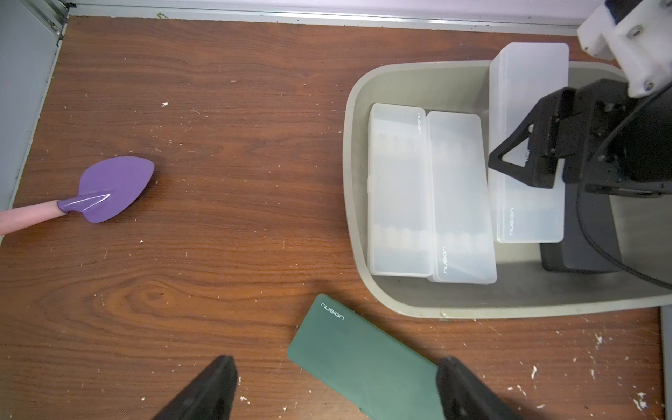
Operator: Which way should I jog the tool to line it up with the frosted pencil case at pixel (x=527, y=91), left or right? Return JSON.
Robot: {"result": "right"}
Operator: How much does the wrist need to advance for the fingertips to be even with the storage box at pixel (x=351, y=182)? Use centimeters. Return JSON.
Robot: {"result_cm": 16.6}
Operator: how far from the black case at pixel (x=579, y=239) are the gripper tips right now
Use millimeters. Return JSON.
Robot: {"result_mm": 326}
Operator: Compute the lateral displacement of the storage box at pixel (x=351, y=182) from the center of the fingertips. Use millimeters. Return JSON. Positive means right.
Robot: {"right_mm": 16}
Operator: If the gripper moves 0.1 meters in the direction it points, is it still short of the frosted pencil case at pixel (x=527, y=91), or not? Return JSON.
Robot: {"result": true}
